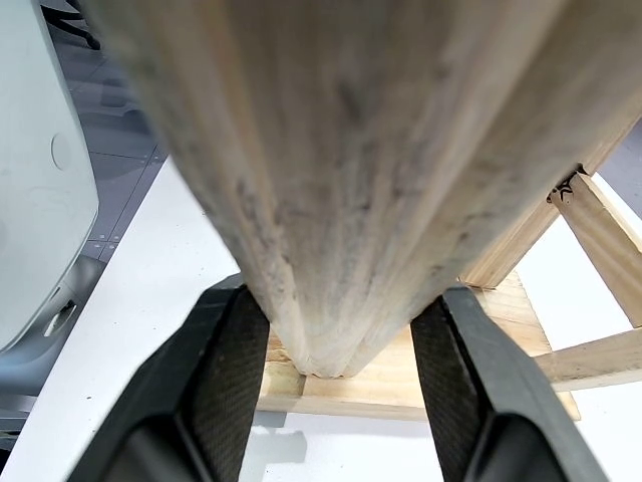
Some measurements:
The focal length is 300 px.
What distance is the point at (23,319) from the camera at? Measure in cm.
17.3
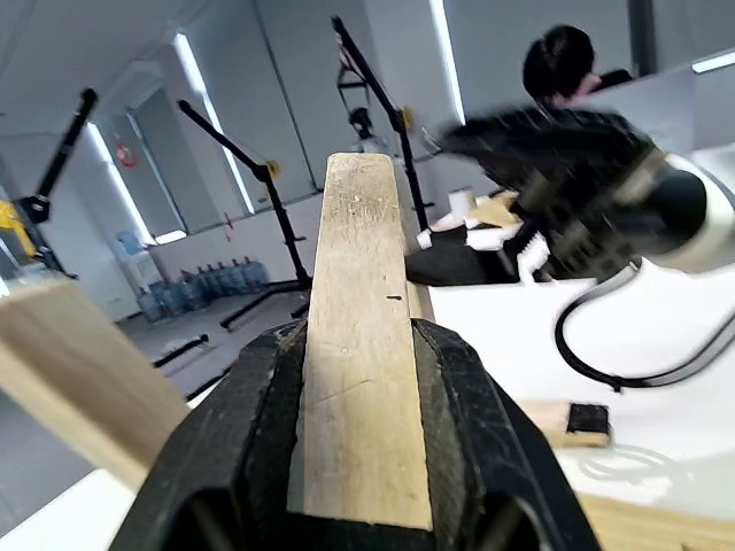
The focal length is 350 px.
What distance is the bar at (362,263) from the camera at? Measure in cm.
11.1
